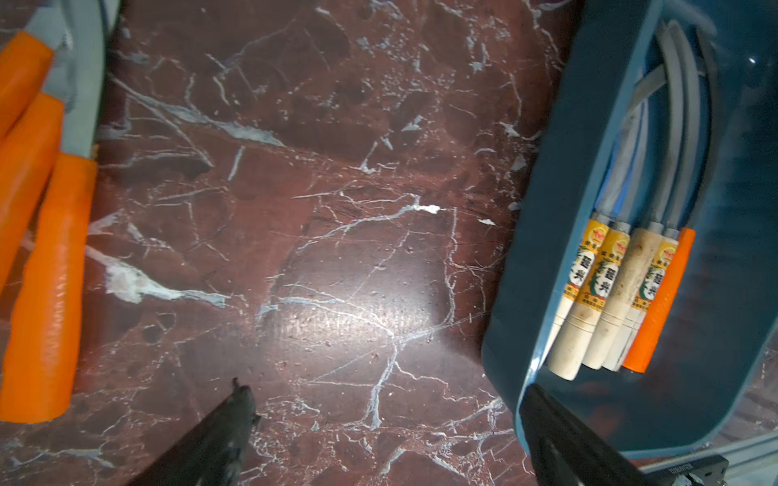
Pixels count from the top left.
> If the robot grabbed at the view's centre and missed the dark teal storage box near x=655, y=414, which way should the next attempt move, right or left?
right
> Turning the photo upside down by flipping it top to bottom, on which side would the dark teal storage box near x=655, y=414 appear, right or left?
right
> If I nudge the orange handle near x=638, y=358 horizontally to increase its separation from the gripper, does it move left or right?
right
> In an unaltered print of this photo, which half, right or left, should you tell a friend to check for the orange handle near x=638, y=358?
right
